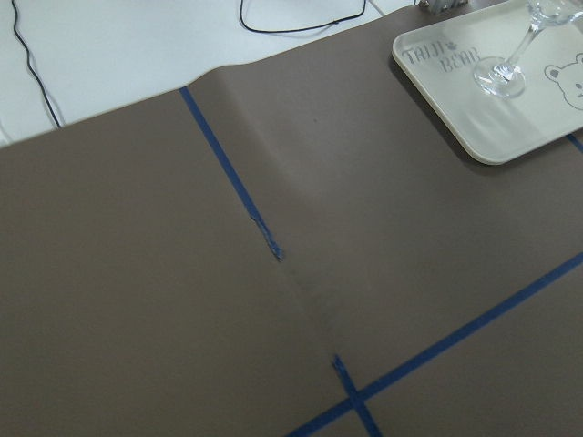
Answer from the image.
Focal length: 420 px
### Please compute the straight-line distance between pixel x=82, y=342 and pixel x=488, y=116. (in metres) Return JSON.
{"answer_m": 0.491}

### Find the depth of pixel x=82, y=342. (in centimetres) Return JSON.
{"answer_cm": 35.0}

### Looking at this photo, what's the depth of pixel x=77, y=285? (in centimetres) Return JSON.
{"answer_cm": 36.9}

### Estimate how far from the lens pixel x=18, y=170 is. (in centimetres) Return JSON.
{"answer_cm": 40.9}

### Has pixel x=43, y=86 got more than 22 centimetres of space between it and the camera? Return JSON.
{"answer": true}

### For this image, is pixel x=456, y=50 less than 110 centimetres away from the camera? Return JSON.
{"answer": true}

